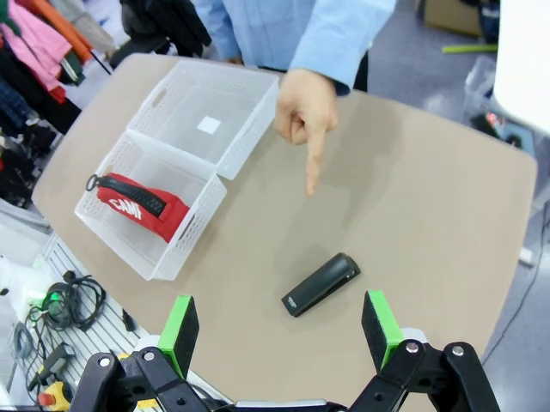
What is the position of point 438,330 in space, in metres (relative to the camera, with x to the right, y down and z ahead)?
(0.233, 0.168, 0.384)

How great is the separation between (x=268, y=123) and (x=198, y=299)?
1.161 ft

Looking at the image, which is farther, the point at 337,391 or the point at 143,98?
the point at 143,98

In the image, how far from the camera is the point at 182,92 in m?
0.703

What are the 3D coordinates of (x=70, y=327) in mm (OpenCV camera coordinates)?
(-597, 335, 731)

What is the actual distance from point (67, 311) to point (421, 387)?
3.101ft

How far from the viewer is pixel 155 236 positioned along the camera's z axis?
0.580 meters

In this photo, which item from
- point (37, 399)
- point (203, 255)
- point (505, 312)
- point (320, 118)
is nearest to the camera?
point (320, 118)

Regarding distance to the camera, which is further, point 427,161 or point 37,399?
point 37,399

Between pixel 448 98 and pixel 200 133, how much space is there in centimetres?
153.4

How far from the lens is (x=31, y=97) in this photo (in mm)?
1336

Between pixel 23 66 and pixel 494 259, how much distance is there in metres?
2.151

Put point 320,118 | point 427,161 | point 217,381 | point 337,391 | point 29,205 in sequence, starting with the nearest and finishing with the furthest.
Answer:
point 320,118
point 337,391
point 217,381
point 427,161
point 29,205

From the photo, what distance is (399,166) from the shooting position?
1.617ft

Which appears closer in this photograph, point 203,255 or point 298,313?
point 298,313

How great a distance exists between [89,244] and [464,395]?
2.447 ft

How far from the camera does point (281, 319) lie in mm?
457

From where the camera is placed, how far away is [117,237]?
1.940 ft

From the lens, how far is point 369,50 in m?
1.820

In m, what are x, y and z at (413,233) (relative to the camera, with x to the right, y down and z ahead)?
(0.211, 0.031, 0.446)

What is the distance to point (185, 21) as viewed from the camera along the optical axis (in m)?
1.926

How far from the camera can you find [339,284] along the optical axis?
0.438 meters

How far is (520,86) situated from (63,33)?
2.155 m
